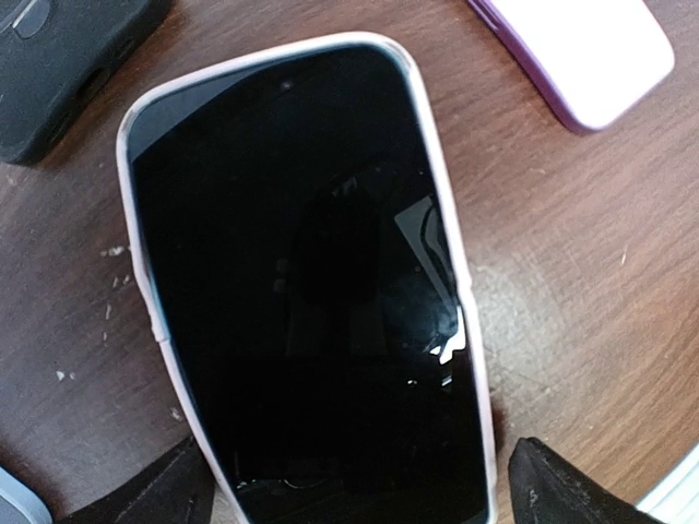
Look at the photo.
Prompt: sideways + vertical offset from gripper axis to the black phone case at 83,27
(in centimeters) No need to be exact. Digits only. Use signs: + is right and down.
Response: [-8, -12]

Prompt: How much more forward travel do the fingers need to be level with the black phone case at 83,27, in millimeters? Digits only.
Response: 26

